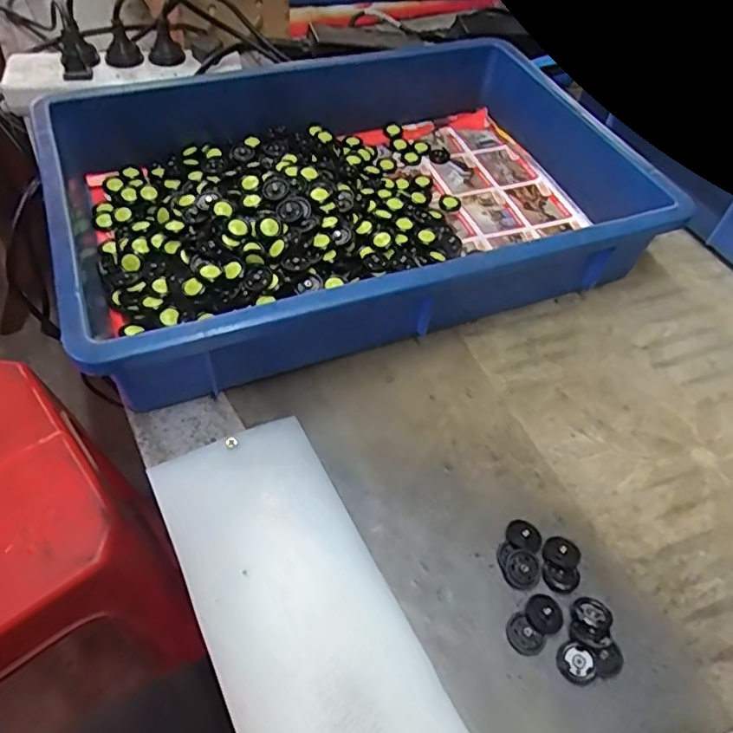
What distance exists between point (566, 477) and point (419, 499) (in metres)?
0.10

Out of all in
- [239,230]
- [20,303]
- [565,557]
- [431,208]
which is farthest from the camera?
[20,303]

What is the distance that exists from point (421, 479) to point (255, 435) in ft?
0.35

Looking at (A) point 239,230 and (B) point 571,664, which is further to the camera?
(A) point 239,230

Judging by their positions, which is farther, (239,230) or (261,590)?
(239,230)

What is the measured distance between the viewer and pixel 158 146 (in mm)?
479

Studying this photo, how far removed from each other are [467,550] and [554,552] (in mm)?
49

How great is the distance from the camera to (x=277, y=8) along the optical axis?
62.7cm

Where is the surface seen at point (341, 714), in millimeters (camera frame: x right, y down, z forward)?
(-11, 161, 267)

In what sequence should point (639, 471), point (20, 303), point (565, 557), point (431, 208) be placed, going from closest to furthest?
point (565, 557)
point (639, 471)
point (431, 208)
point (20, 303)

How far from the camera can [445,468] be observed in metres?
0.36

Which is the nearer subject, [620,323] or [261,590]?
[261,590]

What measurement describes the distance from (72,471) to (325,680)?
34.1 centimetres

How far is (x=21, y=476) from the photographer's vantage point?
1.663 ft

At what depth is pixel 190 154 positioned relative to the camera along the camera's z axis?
483 millimetres

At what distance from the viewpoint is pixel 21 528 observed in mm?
482

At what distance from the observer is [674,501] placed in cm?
35.5

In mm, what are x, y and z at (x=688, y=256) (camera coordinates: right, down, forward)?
(272, -93, 488)

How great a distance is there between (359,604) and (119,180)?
38.8 cm

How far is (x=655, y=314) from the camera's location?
45.0cm

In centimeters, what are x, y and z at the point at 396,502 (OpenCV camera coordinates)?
(1.8, 8.1, 34.4)

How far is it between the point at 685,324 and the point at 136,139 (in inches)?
18.04

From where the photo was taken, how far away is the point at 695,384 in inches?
16.19
